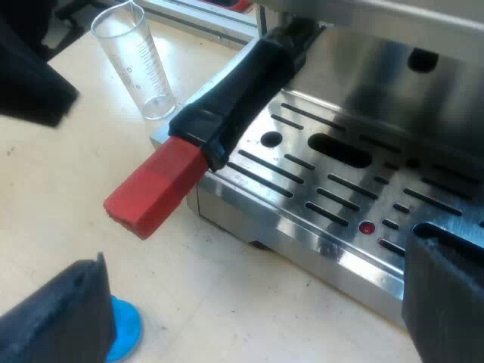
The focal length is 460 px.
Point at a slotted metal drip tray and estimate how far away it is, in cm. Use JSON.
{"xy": [330, 178], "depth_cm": 35.9}
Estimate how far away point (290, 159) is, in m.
0.38
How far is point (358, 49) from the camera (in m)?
0.34
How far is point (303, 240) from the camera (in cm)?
33.4
